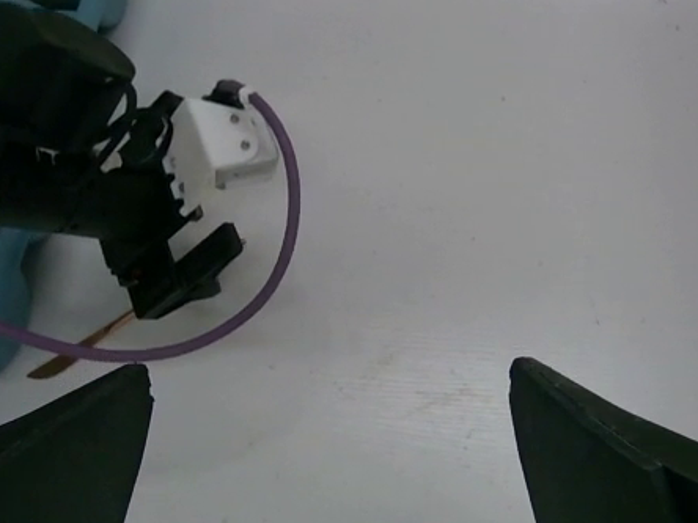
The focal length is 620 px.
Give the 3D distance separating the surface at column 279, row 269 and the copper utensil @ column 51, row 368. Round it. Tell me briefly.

Just about 20 cm.

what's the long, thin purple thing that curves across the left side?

a cable or cord

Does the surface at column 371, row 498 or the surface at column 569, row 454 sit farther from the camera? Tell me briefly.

The surface at column 371, row 498 is the farther one.

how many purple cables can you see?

just one

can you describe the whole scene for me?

it's a view down onto a mostly bare, whitish surface with some scuffs and specks on it. on the left there's a black mechanical device, a white part with a purple cable curving away from it, a brownish utensil and some blue stuff at the edge. two dark gripper fingers poke in from the bottom corners.

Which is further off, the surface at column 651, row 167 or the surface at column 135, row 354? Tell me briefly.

The surface at column 651, row 167 is further away.

